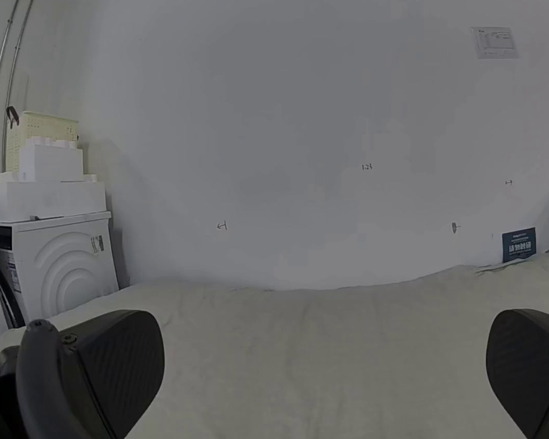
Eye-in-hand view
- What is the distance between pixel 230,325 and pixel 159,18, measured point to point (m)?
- 1.542 meters
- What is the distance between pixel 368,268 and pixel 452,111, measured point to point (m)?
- 0.733 meters
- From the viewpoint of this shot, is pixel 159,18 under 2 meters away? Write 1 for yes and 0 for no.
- 1
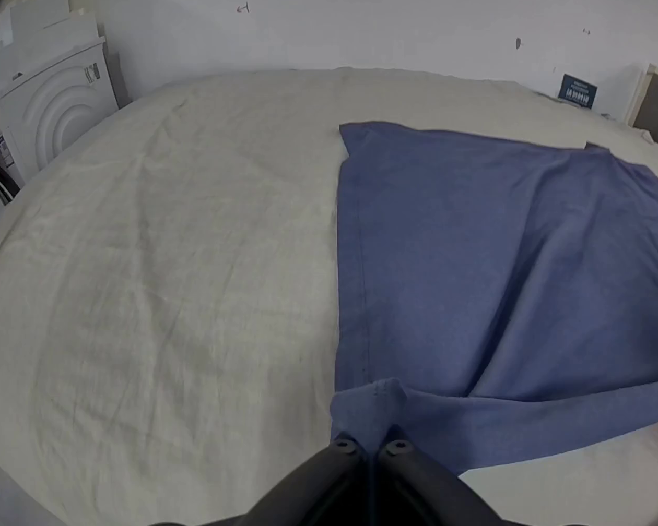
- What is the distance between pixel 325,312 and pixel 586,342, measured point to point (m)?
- 0.206 meters
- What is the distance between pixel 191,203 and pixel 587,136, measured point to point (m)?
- 0.794 meters
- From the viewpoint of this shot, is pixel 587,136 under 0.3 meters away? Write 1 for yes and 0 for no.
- 0
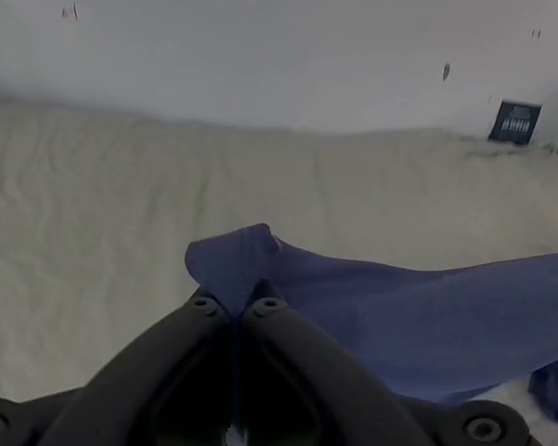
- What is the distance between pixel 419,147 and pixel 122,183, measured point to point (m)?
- 0.695 meters
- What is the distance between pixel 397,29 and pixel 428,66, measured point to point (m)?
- 0.136 meters
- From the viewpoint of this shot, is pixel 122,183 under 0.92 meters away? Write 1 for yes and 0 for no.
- 1
